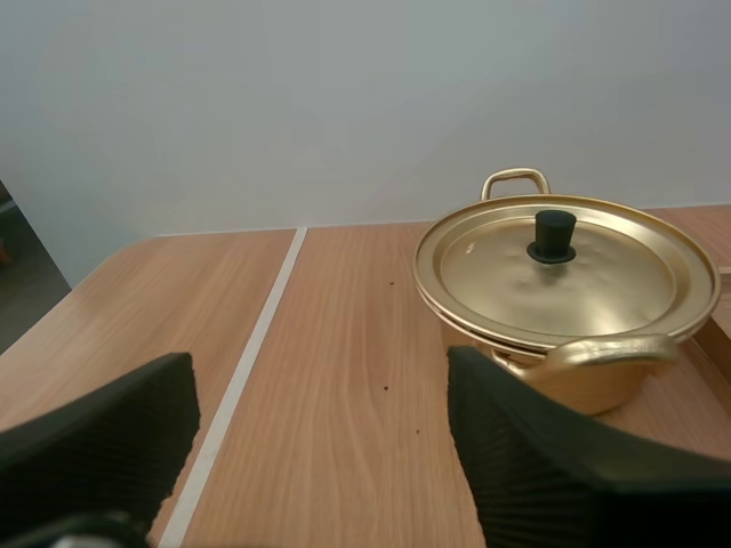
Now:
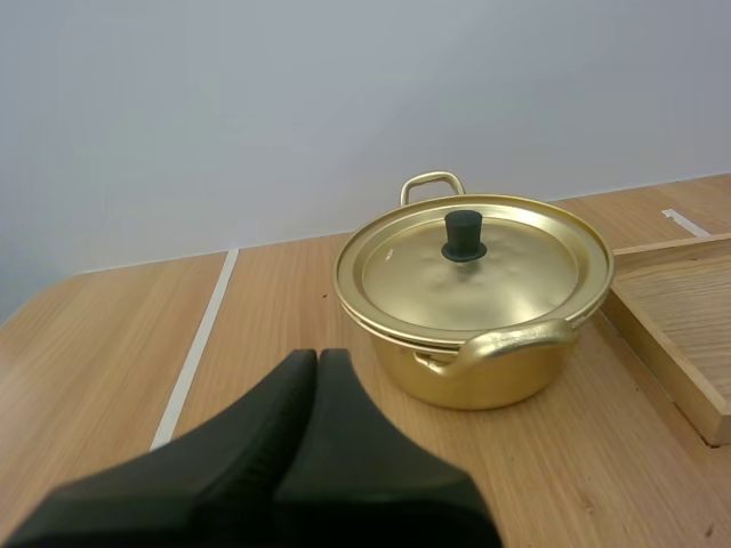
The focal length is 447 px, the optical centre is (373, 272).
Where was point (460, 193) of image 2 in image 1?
[546, 192]
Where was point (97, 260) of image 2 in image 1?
[173, 225]
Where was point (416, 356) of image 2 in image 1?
[494, 355]
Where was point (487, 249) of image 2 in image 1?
[576, 253]
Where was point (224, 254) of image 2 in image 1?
[293, 231]
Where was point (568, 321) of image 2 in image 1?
[670, 338]
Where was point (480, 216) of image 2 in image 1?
[574, 218]
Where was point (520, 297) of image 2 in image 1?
[610, 307]
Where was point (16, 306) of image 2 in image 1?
[97, 261]
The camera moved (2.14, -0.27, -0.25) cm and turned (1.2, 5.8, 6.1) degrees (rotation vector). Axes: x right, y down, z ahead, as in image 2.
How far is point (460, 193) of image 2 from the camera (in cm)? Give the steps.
Same point in image 1: (546, 192)
Lens distortion: small
With the camera's turn undone = (546, 192) rotated by (-1.2, -5.8, -6.1) degrees = (487, 189)
Shift in x = 487 - 460 = 27 px
Pixels from centre = 487 - 373 = 114 px
Depth = (focal length * move right - pixels from centre * move ahead) / shift = (447 * 2.14 - 114 * (-0.25)) / 27 = (956.58 - (-28.5)) / 27 = 985.08 / 27 = 36.5 cm
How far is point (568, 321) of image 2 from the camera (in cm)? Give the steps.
Same point in image 1: (670, 338)
Lens distortion: small
With the camera's turn undone = (670, 338) rotated by (-1.2, -5.8, -6.1) degrees = (615, 316)
Shift in x = 615 - 568 = 47 px
Pixels from centre = 615 - 373 = 242 px
Depth = (focal length * move right - pixels from centre * move ahead) / shift = (447 * 2.14 - 242 * (-0.25)) / 47 = (956.58 - (-60.5)) / 47 = 1017.08 / 47 = 21.6 cm
